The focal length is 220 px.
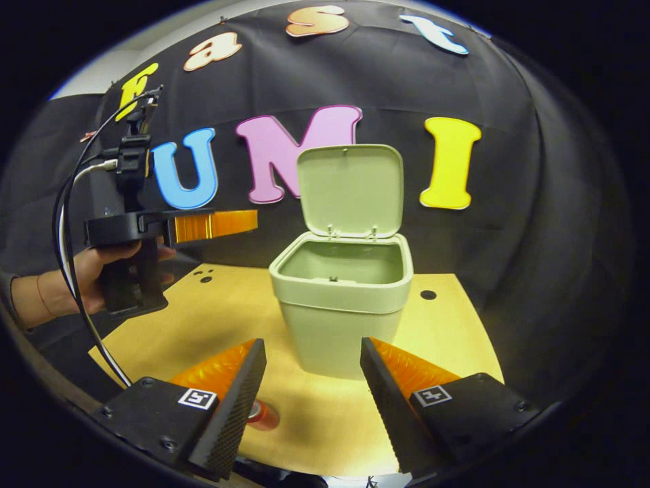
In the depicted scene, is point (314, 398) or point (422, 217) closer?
point (314, 398)

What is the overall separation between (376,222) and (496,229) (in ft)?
1.521

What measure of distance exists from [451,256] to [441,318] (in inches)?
9.84

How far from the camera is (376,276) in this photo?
18.41 inches

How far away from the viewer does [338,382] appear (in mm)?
348

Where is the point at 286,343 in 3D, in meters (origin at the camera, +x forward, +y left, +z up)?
(0.464, 0.090, -0.268)

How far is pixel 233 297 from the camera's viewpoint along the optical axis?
65.8 cm

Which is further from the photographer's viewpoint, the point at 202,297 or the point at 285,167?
the point at 202,297

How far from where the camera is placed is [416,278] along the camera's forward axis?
0.706 metres

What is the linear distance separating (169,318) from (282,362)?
0.421m

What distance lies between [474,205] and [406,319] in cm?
41.4

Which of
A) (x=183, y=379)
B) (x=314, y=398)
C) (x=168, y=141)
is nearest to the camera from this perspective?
(x=183, y=379)

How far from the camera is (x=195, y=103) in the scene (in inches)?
18.53

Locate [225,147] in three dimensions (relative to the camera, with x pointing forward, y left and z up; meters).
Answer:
(0.554, 0.298, 0.339)

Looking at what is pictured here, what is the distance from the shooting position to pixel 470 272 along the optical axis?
643mm

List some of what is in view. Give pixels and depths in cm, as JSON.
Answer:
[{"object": "light yellowish wood-toned worktop", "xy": [460, 338], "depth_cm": 41.3}, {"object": "matching green lid", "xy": [351, 191], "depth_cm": 38.5}, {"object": "pale green garbage bin", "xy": [341, 309], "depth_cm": 26.6}]

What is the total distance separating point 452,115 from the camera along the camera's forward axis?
1.282 ft

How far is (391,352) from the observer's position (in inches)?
4.57
